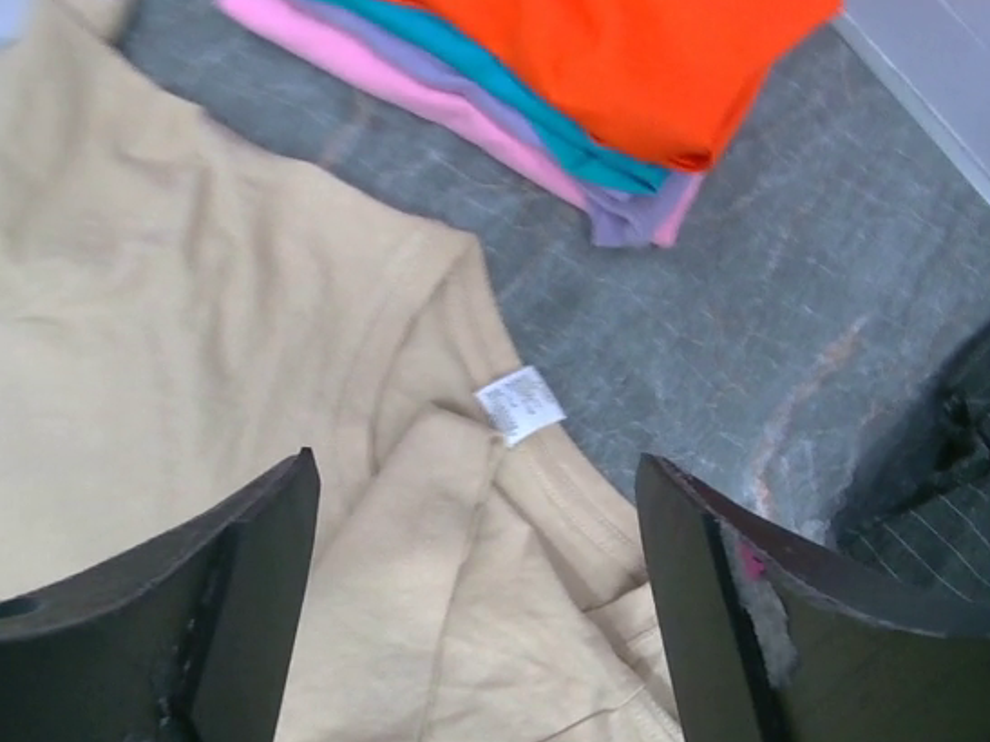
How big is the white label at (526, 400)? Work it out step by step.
True size ≈ 3.0 cm
Endpoints: (491, 419), (549, 389)
Apparent size = sqrt((549 - 491)^2 + (419 - 389)^2) = 65 px
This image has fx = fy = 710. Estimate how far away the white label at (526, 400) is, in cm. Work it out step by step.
Distance = focal length * true size / apparent size = 710 * 3.0 / 65 = 32.8 cm
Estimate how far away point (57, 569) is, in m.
0.317
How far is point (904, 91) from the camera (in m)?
0.356
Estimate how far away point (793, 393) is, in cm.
32.7
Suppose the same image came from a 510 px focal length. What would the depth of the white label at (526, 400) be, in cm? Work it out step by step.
Distance = focal length * true size / apparent size = 510 * 3.0 / 65 = 23.5 cm
